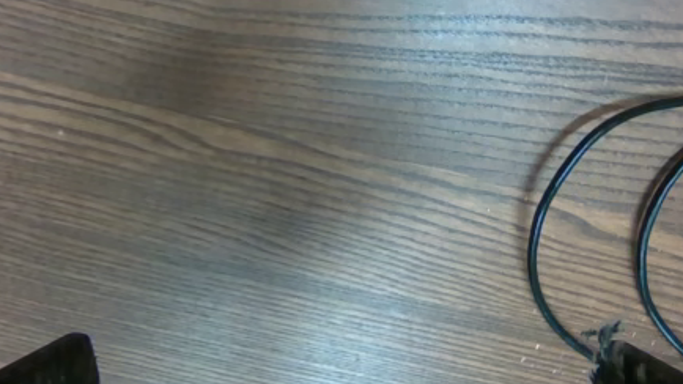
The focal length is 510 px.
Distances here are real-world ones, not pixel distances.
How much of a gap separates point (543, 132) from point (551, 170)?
0.020m

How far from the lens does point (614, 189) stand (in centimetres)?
25.8

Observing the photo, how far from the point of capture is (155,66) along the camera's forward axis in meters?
0.242

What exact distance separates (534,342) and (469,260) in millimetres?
64

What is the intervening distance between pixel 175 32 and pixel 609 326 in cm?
27.4

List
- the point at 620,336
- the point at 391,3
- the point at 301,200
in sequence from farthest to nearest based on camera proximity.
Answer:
the point at 620,336 > the point at 301,200 > the point at 391,3

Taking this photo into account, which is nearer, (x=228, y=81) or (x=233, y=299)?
(x=228, y=81)

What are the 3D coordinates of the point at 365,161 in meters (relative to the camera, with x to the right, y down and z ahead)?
(0.012, -0.015, 0.254)

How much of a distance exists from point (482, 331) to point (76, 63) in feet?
0.816

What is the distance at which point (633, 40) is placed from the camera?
23.7 cm

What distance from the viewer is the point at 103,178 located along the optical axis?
10.16 inches

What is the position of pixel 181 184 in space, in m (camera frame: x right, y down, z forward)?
(-0.080, -0.004, 0.259)

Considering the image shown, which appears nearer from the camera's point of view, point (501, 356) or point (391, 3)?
point (391, 3)

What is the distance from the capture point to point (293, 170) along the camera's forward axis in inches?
10.08

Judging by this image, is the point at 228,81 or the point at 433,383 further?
the point at 433,383

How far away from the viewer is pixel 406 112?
24.7 cm

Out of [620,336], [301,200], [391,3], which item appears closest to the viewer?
[391,3]

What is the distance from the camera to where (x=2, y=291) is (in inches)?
10.91

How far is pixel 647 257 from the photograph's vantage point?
26.9cm

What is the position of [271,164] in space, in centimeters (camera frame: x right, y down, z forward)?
(-3.5, -1.4, 25.5)

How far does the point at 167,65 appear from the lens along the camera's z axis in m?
0.241

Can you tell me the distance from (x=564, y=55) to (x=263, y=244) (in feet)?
0.575

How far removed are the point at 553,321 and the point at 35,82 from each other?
0.954 feet
